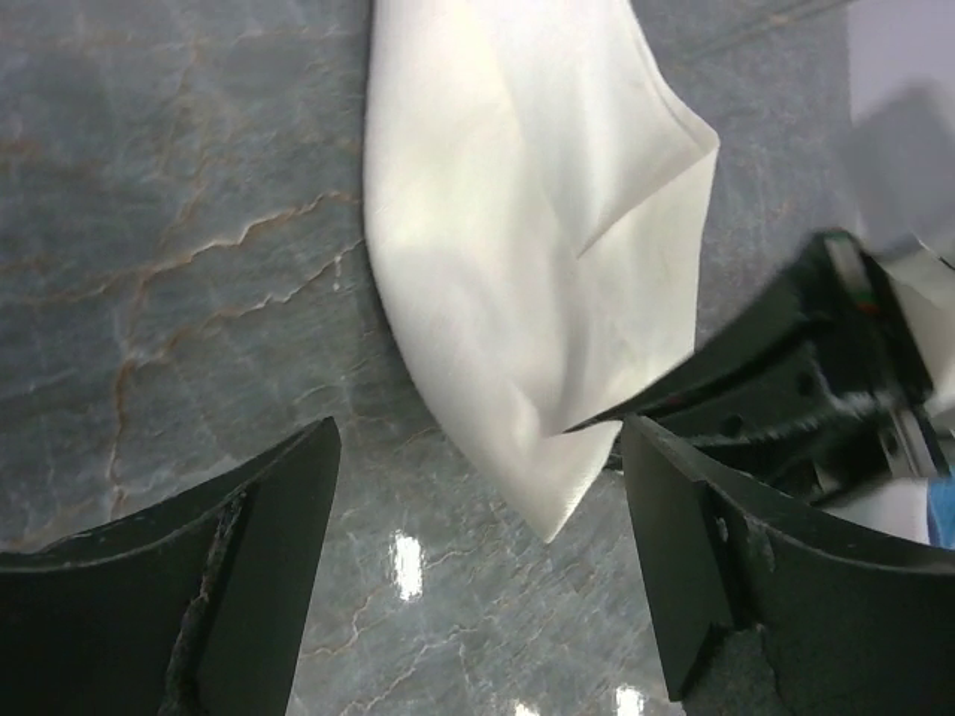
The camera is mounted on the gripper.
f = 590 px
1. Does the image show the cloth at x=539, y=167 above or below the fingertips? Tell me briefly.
In the image, the cloth at x=539, y=167 is above the fingertips.
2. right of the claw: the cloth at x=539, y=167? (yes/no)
yes
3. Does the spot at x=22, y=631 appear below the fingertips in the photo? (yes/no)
Yes.
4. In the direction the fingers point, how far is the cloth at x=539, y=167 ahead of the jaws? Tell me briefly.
Approximately 16.0 cm.
